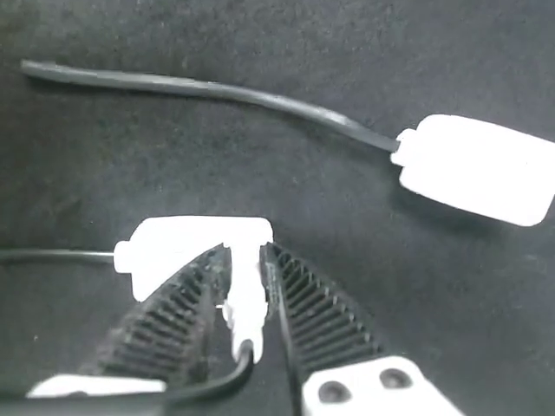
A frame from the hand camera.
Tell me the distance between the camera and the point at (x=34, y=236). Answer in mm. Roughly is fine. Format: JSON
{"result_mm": 150}
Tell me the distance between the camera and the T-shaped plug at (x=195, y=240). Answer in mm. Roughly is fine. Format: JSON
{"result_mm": 148}
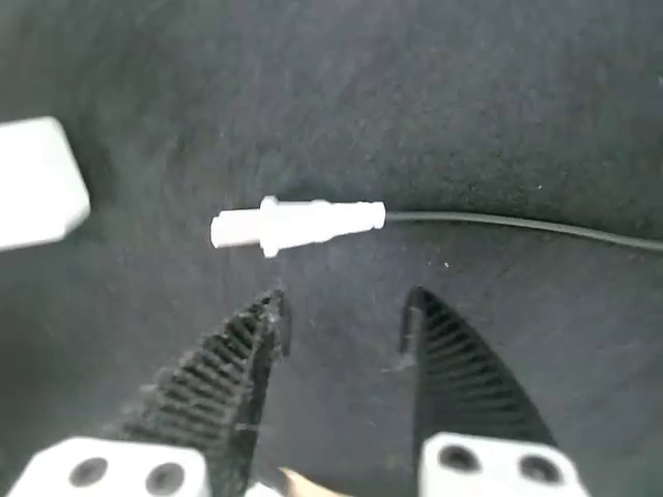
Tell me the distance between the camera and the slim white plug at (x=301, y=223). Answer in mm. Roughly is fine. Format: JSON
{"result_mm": 157}
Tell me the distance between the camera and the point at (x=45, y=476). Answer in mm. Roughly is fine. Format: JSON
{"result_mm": 72}
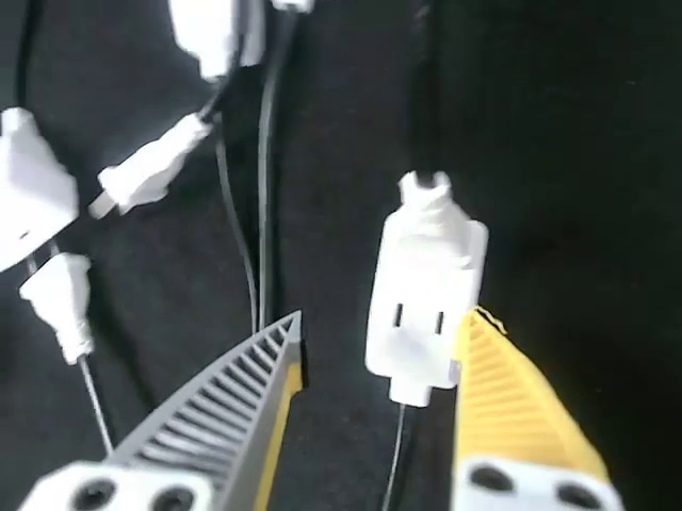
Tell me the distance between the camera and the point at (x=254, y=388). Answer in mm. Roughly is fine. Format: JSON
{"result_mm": 98}
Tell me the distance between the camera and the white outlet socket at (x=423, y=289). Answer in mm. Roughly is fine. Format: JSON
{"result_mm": 151}
